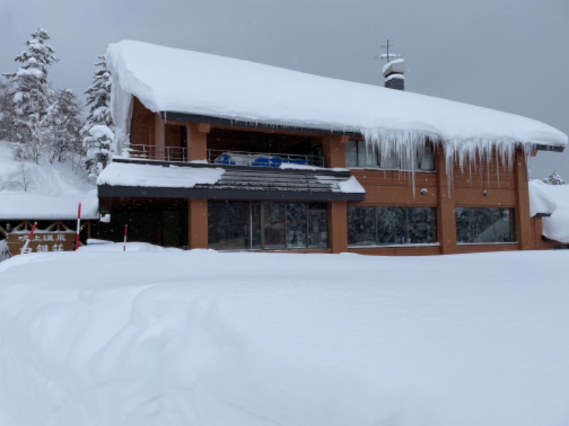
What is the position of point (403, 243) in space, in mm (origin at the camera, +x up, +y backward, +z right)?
(-1108, -14773, 4267)

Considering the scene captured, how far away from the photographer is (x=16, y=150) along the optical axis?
33.3 metres

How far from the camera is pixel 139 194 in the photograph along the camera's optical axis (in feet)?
35.0

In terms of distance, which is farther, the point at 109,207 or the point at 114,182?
the point at 109,207

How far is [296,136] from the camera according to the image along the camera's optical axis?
15453 millimetres

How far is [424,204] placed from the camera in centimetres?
1520

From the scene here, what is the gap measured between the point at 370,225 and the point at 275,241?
11.9 ft

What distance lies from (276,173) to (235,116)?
2176mm

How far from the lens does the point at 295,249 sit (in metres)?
13.0

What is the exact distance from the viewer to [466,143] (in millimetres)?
14531

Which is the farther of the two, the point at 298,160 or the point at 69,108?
the point at 69,108

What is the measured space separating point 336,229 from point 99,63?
1125 inches

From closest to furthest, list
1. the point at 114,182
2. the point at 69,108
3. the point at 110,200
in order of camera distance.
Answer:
the point at 114,182
the point at 110,200
the point at 69,108

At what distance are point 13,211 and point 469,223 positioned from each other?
17.4m

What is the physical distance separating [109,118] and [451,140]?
25.9 m

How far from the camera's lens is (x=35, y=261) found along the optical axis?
6520mm

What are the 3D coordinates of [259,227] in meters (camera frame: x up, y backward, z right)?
(-0.45, -12.69, -0.75)

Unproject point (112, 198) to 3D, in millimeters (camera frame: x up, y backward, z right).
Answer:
(426, -12055, -5020)

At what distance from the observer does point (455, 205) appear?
615 inches

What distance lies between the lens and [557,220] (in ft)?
60.2

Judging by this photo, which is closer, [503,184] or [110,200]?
[110,200]

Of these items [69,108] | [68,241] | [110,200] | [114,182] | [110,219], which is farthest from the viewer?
[69,108]

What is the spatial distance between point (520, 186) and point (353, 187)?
318 inches
